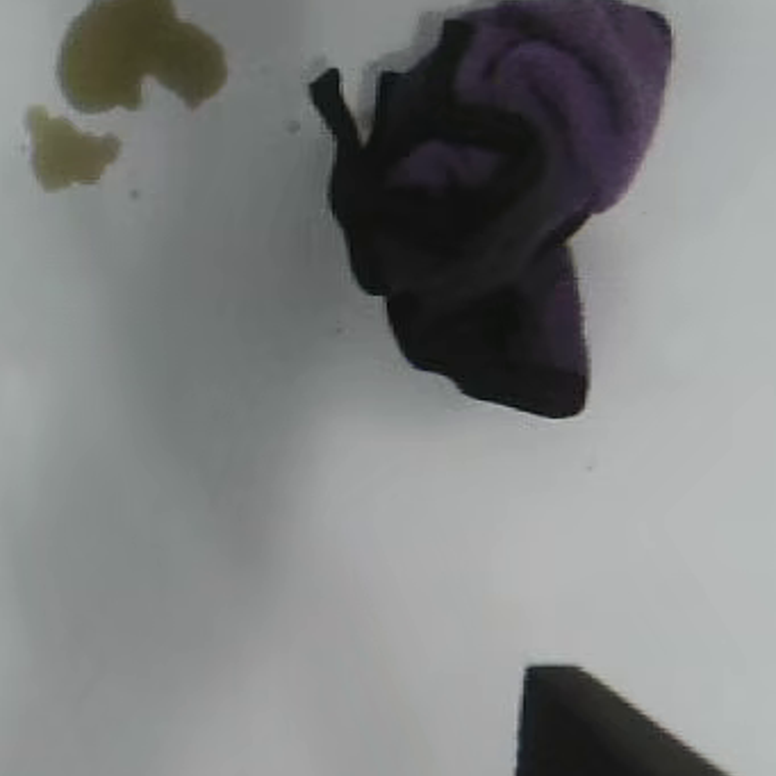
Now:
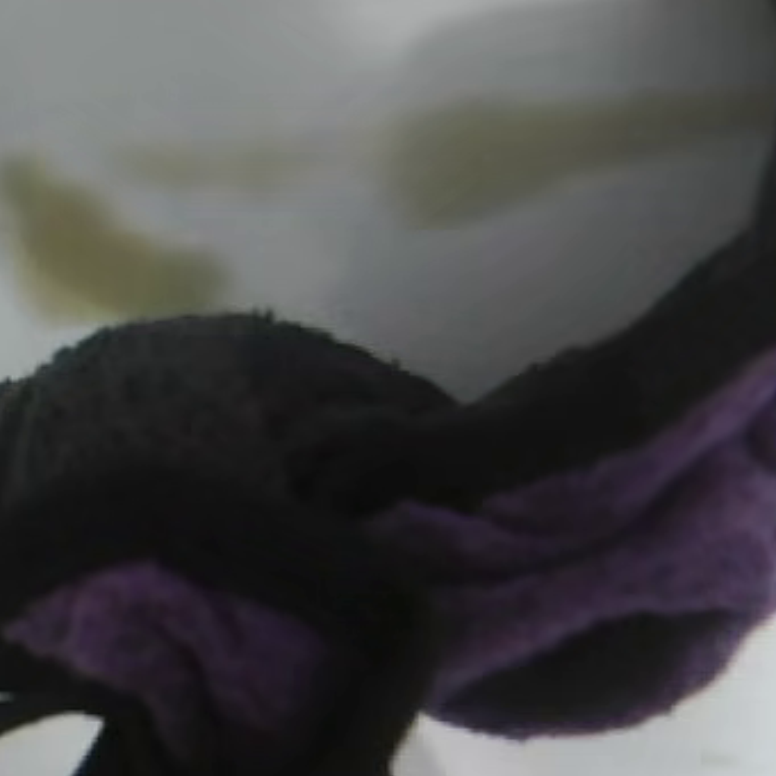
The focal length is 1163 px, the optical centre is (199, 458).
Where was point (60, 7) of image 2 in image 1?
[24, 53]
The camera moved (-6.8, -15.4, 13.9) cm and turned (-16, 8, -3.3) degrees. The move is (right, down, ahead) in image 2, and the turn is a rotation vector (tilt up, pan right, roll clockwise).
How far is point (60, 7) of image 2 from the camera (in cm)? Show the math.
Same point in image 1: (24, 53)
Lens distortion: small
With the camera's turn undone = (24, 53) rotated by (16, -8, 3.3) degrees = (-151, -403)
Disparity in y = -403 − 7 = -410 px
Pixels from centre = -403 − 458 = -861 px
Depth = (focal length × move down − pixels from centre × move ahead) ÷ disparity = (1163 × (-15.4) − (-861) × 13.9) ÷ (-410) = (-17910.2 − (-11967.9)) ÷ (-410) = -5942.3 ÷ (-410) = 14.5 cm
